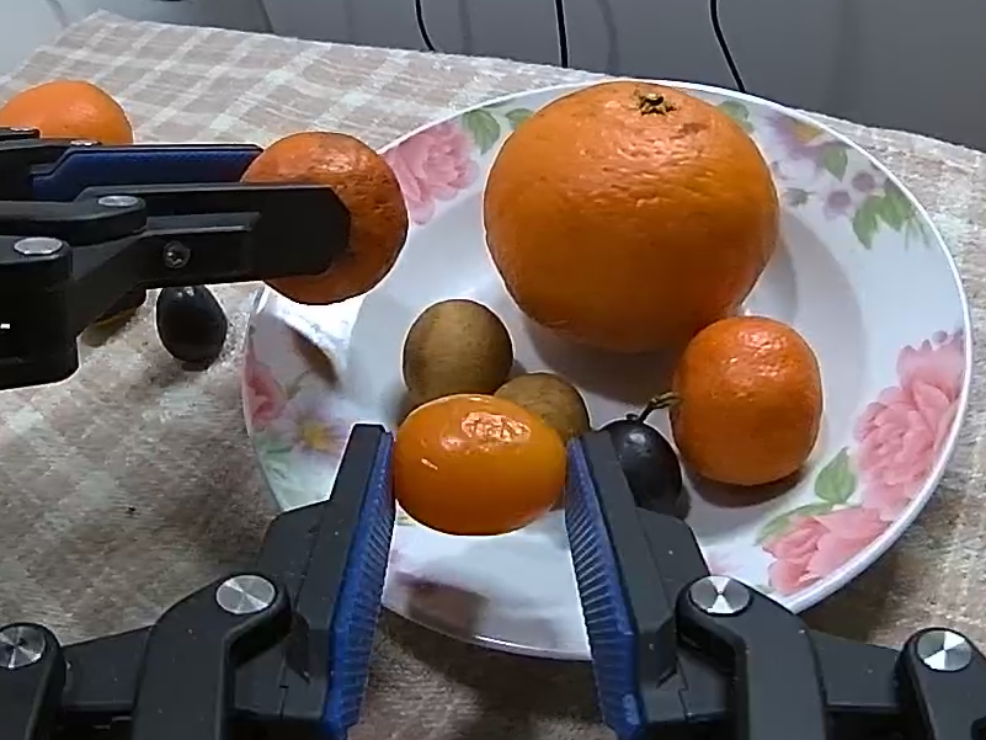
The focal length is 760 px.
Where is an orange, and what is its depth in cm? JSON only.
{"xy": [634, 212], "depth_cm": 16.3}
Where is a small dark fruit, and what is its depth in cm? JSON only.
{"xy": [190, 318], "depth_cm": 22.3}
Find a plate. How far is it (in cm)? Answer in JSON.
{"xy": [859, 273], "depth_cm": 18.2}
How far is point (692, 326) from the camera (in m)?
0.172
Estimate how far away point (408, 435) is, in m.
0.124
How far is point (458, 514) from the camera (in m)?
0.117
